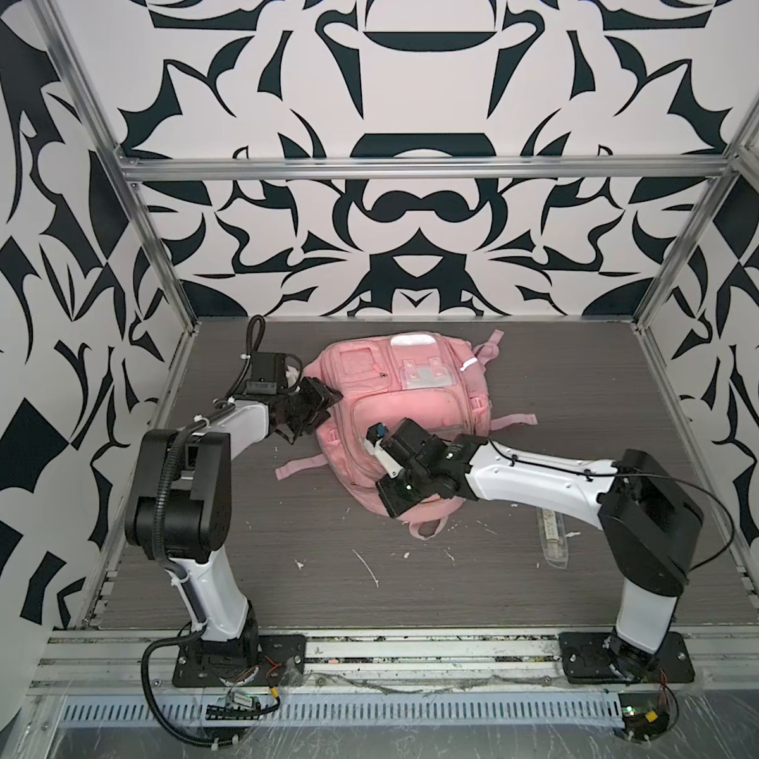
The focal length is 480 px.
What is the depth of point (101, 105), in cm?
87.3
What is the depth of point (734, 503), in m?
0.958
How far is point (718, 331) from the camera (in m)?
1.010
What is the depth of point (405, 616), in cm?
80.2
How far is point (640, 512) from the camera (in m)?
0.475
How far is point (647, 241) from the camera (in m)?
1.113
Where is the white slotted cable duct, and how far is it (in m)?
(186, 713), 0.713 m
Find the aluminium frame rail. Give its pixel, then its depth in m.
(82, 662), 0.766 m
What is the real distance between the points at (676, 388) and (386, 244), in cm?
78.6
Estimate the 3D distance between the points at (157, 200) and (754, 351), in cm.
122.9
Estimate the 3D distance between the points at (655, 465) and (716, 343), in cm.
67.3
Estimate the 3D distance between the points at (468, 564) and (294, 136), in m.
0.862
